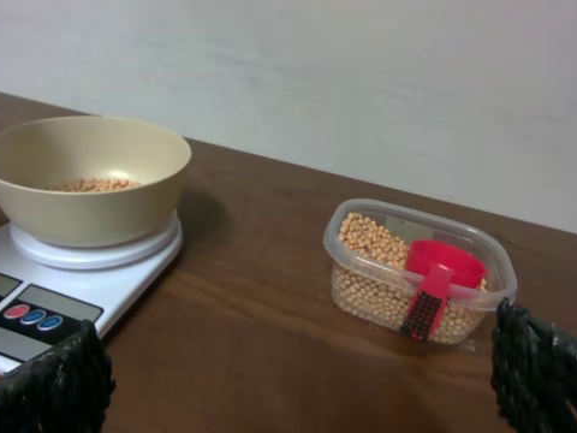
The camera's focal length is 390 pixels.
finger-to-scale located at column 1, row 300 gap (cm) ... 28.3
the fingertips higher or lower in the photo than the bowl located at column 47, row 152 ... lower
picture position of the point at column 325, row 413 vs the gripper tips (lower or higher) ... lower
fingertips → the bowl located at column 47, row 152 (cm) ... 37.4
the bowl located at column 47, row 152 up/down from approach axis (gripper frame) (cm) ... down by 2.9
